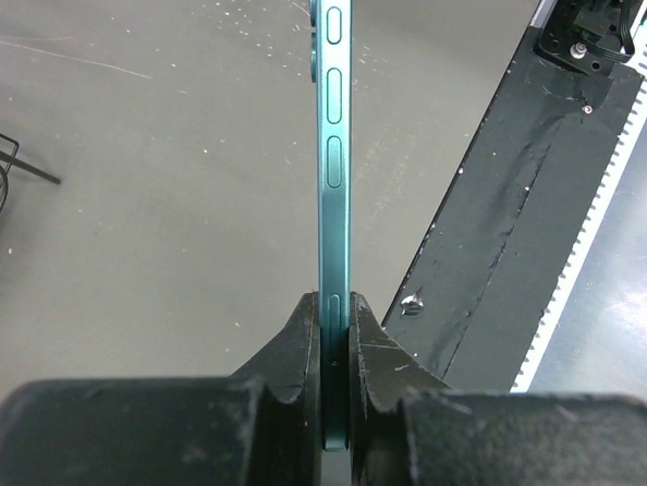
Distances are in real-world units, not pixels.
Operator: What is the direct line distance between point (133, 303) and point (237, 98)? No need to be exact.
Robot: 7 in
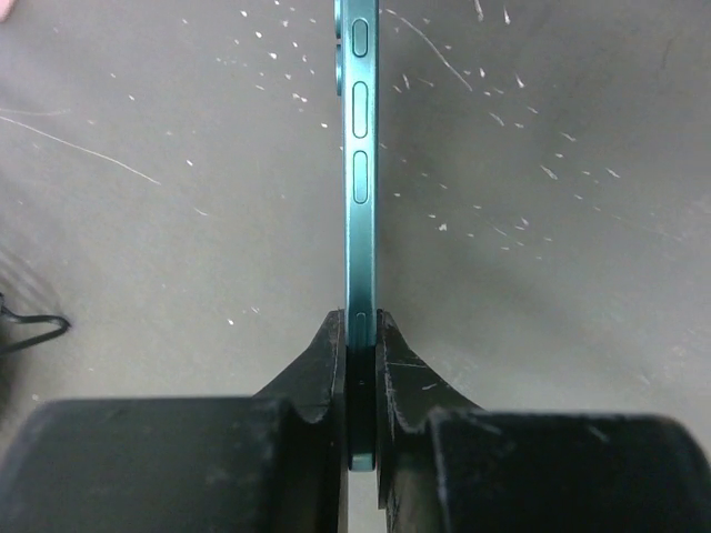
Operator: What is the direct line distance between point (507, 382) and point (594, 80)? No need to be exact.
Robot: 4 in
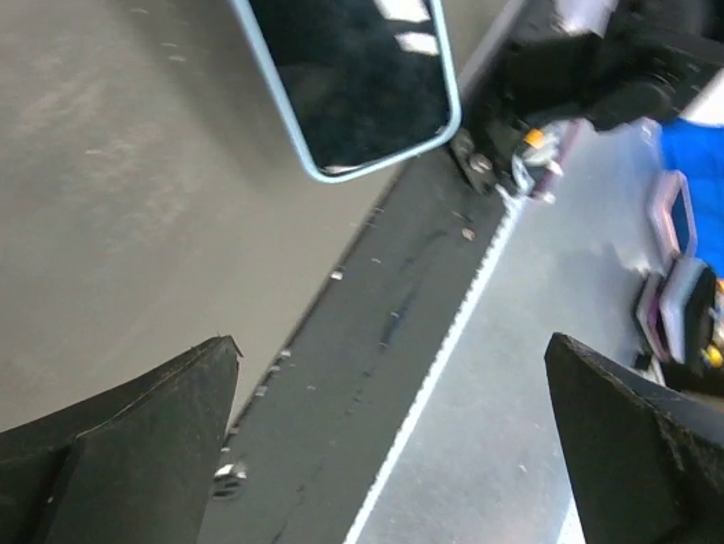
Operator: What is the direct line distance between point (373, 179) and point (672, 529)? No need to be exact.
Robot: 11 in
